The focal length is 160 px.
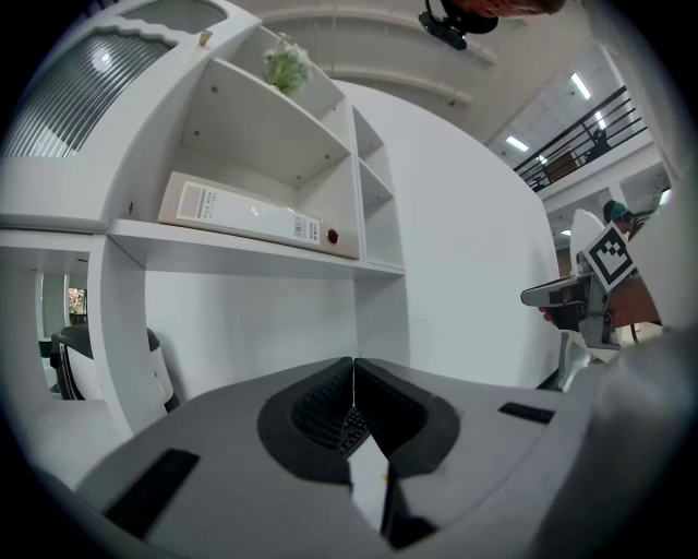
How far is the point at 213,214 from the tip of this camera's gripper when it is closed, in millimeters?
198

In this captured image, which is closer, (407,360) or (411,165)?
(407,360)

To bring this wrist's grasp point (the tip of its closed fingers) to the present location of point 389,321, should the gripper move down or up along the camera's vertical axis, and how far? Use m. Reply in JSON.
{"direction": "down", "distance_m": 0.122}

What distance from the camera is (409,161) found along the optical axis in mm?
883

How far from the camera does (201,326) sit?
40.5cm

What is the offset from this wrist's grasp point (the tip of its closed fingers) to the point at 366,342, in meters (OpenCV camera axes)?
(0.060, 0.230, 0.581)

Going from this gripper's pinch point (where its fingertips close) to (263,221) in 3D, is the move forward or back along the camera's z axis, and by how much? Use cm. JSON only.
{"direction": "forward", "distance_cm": 7.6}

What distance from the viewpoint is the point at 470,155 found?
2.862 ft

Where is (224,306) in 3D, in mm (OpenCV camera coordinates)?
(-418, 95, 461)

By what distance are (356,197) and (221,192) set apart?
0.301 metres

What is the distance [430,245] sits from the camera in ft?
2.791

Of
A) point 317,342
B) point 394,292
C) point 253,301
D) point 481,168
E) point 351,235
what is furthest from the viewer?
point 481,168

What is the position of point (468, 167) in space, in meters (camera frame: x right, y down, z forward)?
(0.801, -0.753, 0.870)

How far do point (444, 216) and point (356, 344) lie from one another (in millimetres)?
853

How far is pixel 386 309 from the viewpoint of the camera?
25.24 inches

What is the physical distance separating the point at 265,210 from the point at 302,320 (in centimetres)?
56.3

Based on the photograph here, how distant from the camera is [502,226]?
2.634ft

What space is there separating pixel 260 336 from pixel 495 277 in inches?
48.20

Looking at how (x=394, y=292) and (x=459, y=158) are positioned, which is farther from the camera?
(x=459, y=158)

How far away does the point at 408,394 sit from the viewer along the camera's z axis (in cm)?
6.3

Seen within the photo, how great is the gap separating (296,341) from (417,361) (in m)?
0.642

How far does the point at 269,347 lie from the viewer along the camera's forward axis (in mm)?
558

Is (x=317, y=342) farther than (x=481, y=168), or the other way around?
(x=481, y=168)

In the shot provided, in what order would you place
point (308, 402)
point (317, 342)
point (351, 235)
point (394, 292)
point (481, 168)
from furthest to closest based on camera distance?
point (481, 168) > point (317, 342) > point (394, 292) > point (351, 235) > point (308, 402)

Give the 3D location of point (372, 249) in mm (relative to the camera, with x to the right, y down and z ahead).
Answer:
(87, -115, 672)

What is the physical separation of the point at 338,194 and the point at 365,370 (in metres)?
0.420

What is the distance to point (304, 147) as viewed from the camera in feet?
1.164
